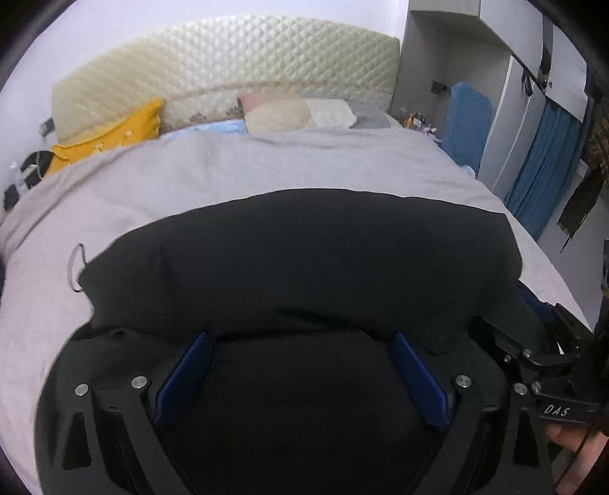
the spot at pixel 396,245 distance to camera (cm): 12.3
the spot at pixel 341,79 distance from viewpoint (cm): 81.9
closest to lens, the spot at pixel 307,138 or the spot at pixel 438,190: spot at pixel 438,190
